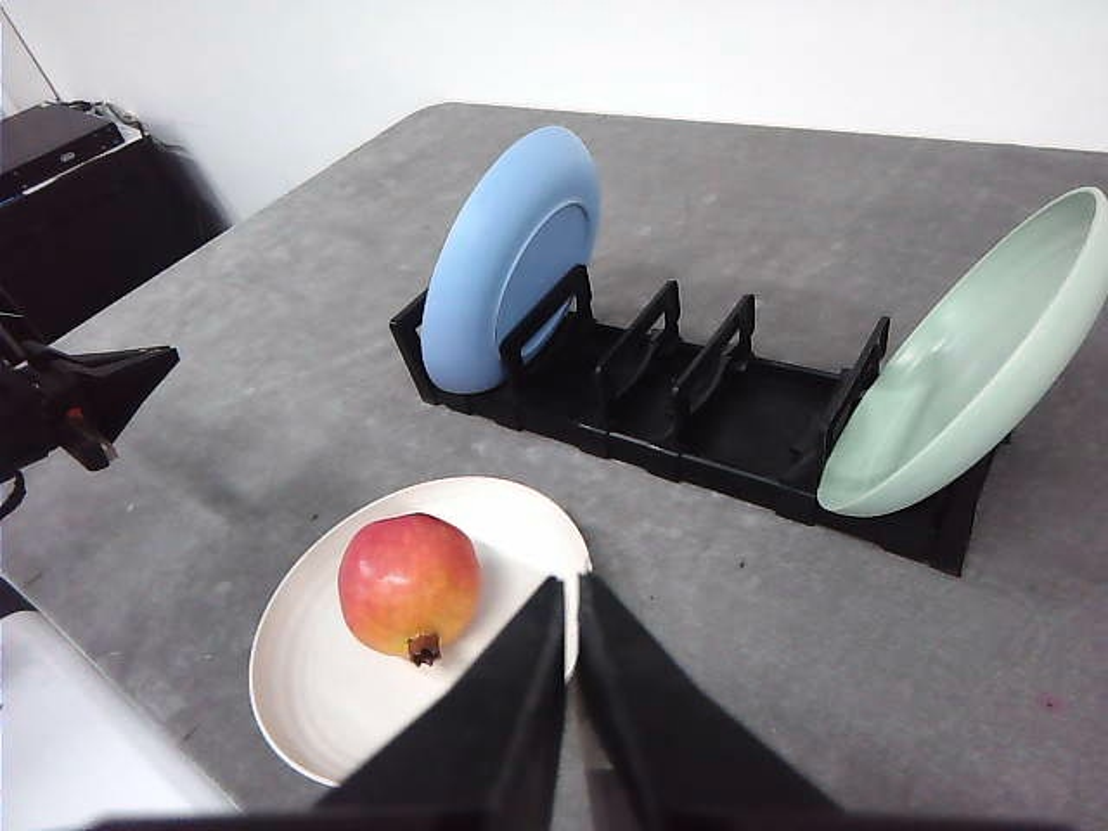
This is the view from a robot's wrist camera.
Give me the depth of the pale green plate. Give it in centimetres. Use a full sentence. Judging by eye, the pale green plate is 43 cm from the camera.
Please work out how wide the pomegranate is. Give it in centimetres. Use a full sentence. From the image, the width of the pomegranate is estimated at 8 cm.
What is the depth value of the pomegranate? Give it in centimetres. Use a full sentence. The range from the camera to the pomegranate is 41 cm.
